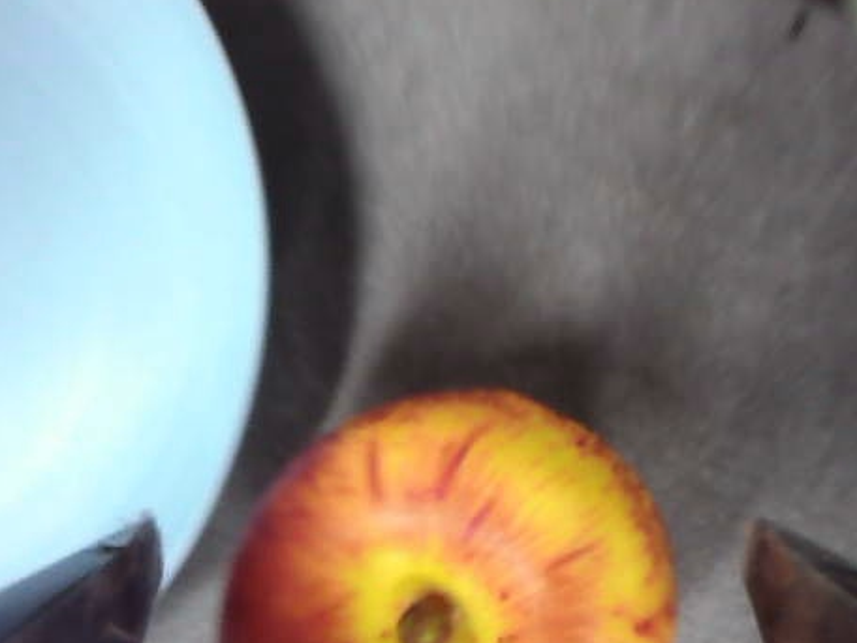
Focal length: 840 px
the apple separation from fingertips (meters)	0.02
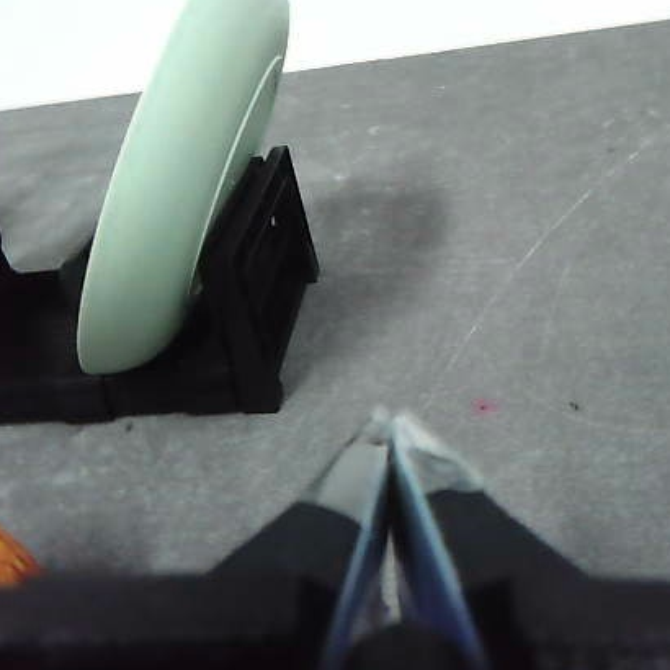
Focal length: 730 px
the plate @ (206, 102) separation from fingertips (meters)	0.15
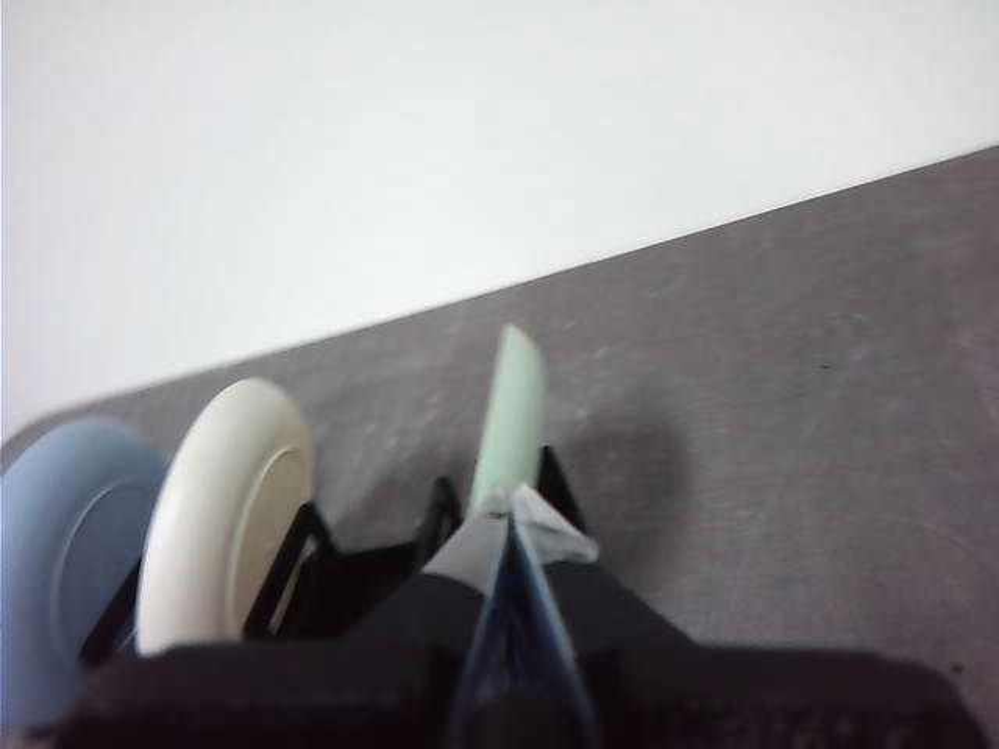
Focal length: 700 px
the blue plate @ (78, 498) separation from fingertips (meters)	0.39
